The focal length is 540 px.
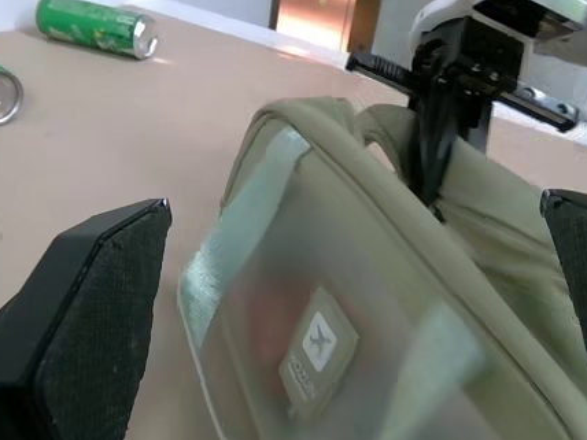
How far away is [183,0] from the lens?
0.967 meters

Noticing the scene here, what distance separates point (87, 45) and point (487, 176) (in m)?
0.569

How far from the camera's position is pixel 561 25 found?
0.224 meters

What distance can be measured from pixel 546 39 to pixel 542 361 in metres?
0.176

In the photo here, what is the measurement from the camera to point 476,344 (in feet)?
0.484

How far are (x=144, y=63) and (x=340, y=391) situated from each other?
0.571 meters

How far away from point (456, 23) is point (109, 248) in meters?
0.235

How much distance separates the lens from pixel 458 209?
26.5 centimetres

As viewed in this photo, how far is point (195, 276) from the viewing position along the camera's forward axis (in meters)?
0.242

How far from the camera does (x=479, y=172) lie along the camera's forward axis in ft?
0.839

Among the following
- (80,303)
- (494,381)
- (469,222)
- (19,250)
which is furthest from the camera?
(19,250)

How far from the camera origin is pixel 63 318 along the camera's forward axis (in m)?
0.064

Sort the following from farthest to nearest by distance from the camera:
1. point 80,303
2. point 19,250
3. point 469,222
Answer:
point 19,250 > point 469,222 > point 80,303

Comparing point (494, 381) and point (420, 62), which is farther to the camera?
point (420, 62)

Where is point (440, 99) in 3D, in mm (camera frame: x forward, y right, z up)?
(275, 77, 63)

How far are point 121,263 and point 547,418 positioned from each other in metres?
0.110

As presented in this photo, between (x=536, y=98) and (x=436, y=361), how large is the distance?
0.594 ft

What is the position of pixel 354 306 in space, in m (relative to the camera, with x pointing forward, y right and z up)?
(0.187, 0.021, -0.030)

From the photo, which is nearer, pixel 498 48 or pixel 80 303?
pixel 80 303

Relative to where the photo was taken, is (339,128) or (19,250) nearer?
(339,128)

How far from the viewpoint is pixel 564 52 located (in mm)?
290

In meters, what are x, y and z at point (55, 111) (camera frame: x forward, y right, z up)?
(0.525, -0.231, 0.106)

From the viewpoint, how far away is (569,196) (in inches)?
3.75
